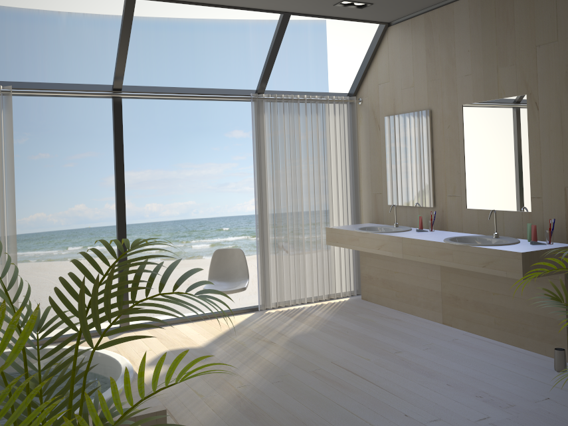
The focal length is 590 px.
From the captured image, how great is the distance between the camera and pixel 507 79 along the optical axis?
439 centimetres

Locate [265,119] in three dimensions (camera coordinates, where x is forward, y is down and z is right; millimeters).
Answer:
(5678, -912, -182)

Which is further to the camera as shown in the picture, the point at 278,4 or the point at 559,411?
the point at 278,4

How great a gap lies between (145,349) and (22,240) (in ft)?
35.7

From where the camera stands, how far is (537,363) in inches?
158

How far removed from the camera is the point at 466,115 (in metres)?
4.81

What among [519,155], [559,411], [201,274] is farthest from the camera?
[201,274]

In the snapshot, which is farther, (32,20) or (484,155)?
(32,20)

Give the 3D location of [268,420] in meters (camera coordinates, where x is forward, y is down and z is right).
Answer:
(3.30, 1.12, -0.08)

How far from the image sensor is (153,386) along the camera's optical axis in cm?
152

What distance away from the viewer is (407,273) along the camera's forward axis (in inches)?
214

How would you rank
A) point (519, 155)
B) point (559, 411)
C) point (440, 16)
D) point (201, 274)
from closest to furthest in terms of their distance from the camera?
point (559, 411) < point (519, 155) < point (440, 16) < point (201, 274)

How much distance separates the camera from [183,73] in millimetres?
15458

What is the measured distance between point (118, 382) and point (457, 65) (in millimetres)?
3534

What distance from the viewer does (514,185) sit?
14.5ft

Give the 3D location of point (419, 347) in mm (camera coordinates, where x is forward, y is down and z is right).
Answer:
(4456, 997, 1007)

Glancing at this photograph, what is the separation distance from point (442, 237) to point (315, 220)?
61.2 inches

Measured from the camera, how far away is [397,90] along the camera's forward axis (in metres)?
5.57

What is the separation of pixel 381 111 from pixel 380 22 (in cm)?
87

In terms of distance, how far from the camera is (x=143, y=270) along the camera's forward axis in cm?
166

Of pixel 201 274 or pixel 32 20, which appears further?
pixel 201 274

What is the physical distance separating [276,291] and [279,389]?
81.0 inches

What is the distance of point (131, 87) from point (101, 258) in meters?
3.77
